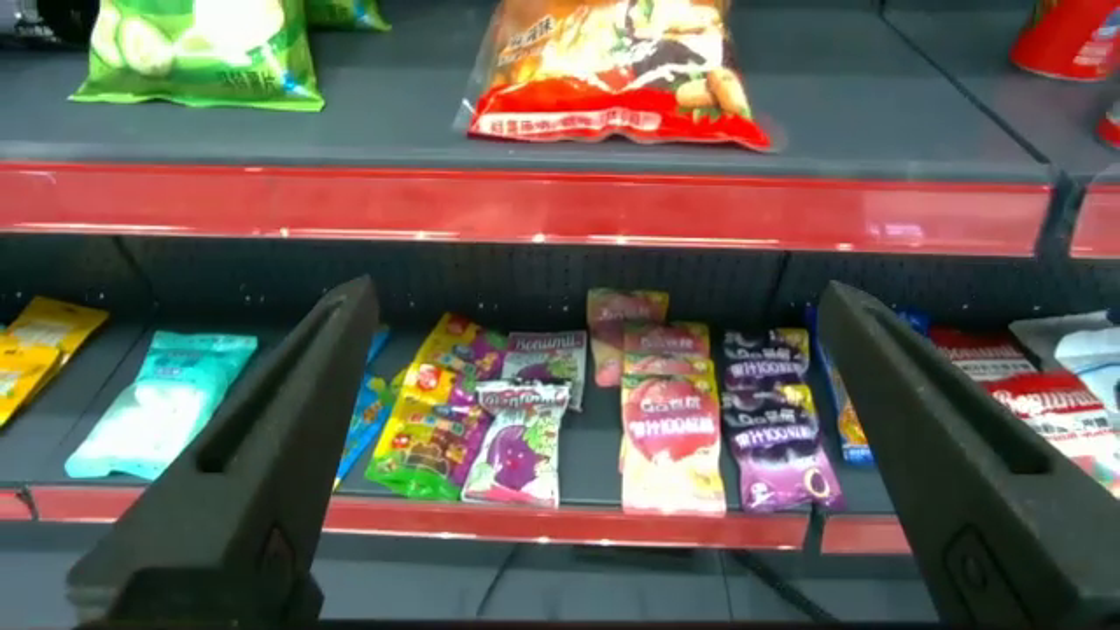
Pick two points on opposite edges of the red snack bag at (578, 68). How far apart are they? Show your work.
Real span ≈ 15.9 cm
Endpoints: (477, 64), (739, 75)
Apparent span = √((739 − 477)² + (75 − 64)²) = 262 px
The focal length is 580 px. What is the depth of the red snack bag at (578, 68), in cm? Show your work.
Depth = focal length × real span / apparent span = 580 × 15.9 / 262 = 35.2 cm
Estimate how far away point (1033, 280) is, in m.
0.78
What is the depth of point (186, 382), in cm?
71.6
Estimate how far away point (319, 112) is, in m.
0.38
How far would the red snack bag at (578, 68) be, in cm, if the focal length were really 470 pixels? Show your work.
Depth = focal length × real span / apparent span = 470 × 15.9 / 262 = 28.5 cm
